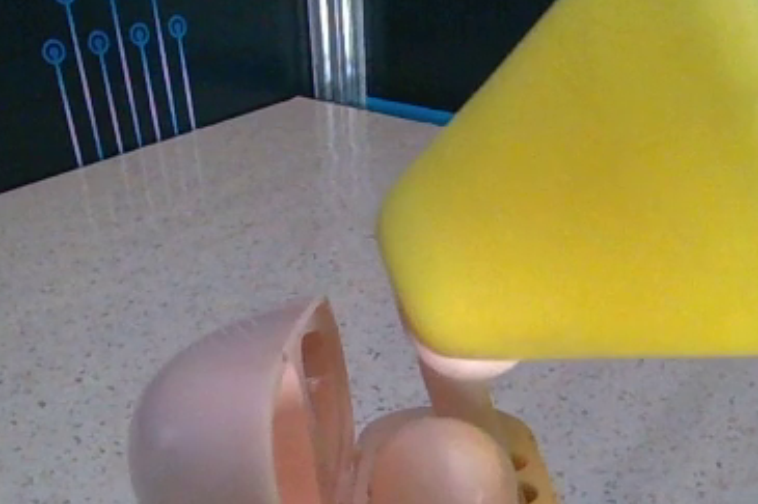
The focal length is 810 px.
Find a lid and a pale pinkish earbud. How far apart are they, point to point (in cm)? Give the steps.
Lid: at (244, 446), depth ≈ 5.8 cm
Pale pinkish earbud: at (441, 478), depth ≈ 6.4 cm
Difference across the image ≈ 1.5 cm
Depth difference = 6.4 - 5.8 = 0.6 cm
Straight-line distance = sqrt(difference across the image^2 + depth difference^2) = sqrt(1.5^2 + 0.6^2) = 1.6 cm
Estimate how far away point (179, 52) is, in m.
0.663
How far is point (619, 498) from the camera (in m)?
0.303
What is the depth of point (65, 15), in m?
0.576
